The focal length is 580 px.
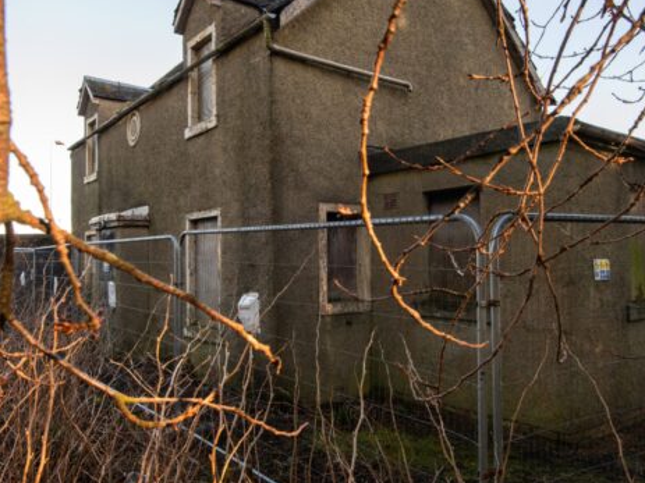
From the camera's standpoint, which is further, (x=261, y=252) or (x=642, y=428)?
(x=261, y=252)

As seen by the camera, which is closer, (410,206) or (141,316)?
(410,206)

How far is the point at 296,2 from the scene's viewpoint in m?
8.61

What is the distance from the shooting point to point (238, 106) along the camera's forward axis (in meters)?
8.99

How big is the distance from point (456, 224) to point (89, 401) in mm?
4672

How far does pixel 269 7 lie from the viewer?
876 cm

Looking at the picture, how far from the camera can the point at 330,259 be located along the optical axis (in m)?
8.66

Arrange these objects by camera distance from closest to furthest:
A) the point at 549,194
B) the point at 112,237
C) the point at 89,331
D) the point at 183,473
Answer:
the point at 89,331 → the point at 183,473 → the point at 549,194 → the point at 112,237

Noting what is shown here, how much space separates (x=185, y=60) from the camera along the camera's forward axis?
10705 millimetres

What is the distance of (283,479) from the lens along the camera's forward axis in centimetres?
484

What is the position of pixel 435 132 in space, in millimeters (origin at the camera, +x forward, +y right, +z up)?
(10418, 2023, 1962)

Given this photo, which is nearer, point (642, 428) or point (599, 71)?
point (599, 71)

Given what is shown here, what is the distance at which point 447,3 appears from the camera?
10809 mm

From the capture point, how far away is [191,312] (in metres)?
8.24

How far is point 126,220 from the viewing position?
1208cm

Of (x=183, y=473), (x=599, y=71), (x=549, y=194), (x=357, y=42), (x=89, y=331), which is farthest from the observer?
(x=357, y=42)

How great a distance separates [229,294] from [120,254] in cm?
255

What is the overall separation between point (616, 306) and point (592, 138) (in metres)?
2.00

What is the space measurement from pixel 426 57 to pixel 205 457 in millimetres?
8163

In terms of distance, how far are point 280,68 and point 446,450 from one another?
7.13 metres

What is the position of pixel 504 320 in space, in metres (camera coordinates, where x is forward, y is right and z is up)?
(6.55, 2.06, -0.89)

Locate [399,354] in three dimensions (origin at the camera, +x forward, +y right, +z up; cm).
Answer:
(792, 104, -154)

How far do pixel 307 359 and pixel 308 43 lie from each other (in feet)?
15.8
